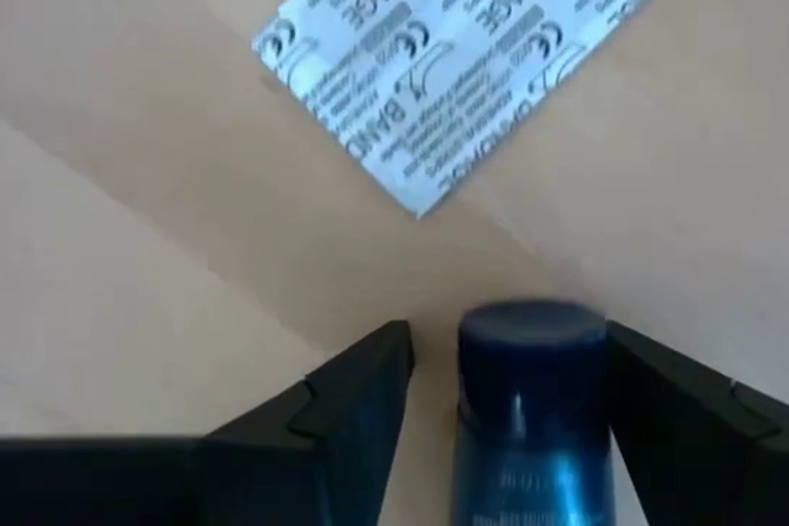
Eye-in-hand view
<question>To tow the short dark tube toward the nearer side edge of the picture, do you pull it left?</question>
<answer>no</answer>
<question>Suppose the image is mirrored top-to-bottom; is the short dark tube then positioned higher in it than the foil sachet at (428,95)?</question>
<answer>yes</answer>
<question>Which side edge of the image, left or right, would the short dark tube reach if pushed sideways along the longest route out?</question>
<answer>left</answer>
